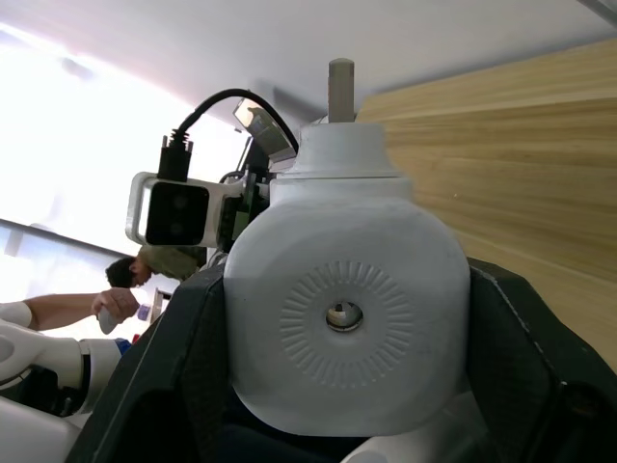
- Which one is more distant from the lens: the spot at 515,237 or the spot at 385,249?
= spot at 515,237
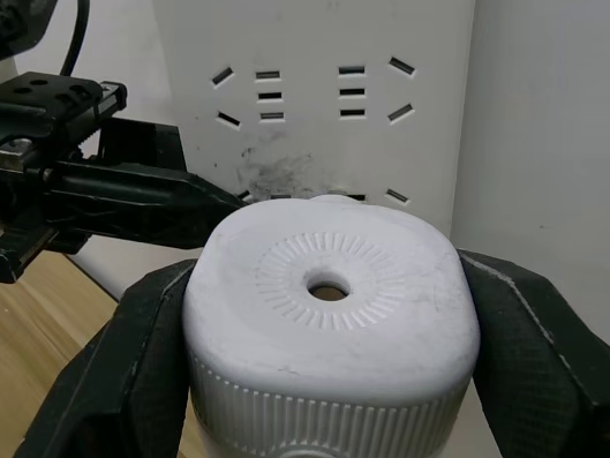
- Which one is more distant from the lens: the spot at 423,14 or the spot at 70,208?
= spot at 70,208
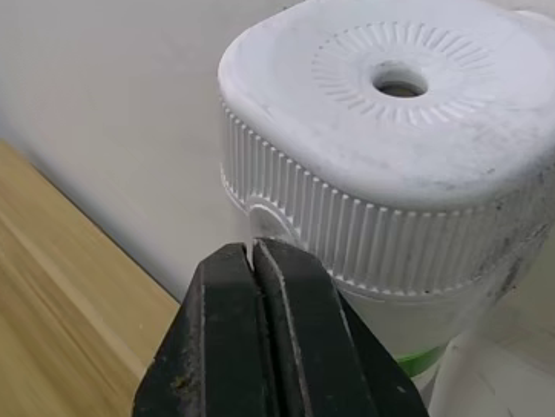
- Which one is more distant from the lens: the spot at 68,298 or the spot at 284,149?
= spot at 68,298
